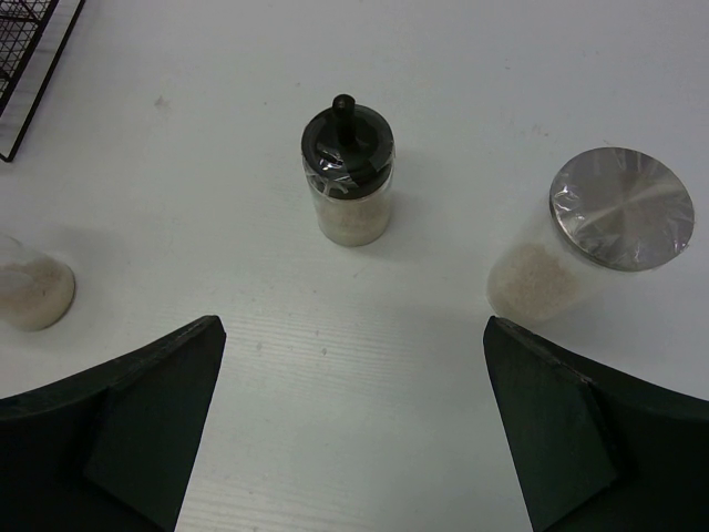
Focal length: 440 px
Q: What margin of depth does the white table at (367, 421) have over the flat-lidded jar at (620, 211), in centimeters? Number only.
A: 11.9
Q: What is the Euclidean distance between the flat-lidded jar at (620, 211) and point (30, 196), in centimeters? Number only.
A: 48.1
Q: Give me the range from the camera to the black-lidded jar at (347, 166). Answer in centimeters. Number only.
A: 27.8
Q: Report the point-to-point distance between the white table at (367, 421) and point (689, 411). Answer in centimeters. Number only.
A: 28.3
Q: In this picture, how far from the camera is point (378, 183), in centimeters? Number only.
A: 29.2
